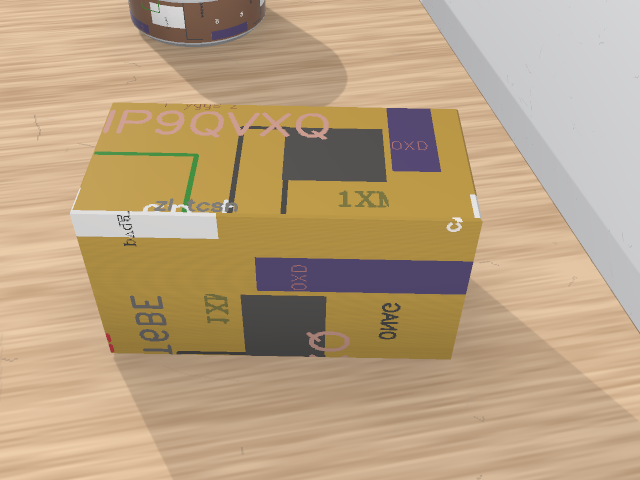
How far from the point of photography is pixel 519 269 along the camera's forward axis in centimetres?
30.9

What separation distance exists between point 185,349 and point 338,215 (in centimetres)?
8.7

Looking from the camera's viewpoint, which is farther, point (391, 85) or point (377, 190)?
point (391, 85)

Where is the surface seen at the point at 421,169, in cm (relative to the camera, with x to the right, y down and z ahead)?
(3.4, -2.3, 24.2)

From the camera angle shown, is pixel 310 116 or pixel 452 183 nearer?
pixel 452 183

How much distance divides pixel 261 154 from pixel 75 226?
0.211 feet

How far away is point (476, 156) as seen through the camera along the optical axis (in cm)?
36.5

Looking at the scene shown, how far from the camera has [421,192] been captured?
23.3 centimetres

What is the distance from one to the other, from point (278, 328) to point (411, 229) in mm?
65

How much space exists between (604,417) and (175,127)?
18.2 centimetres

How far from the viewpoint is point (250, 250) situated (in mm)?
235

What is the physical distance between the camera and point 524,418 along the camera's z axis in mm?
256

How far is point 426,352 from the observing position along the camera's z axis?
0.271 m

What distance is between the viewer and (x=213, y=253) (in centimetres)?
23.6

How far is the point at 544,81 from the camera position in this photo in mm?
434

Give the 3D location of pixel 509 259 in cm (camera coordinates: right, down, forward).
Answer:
(8.1, 0.8, 31.3)
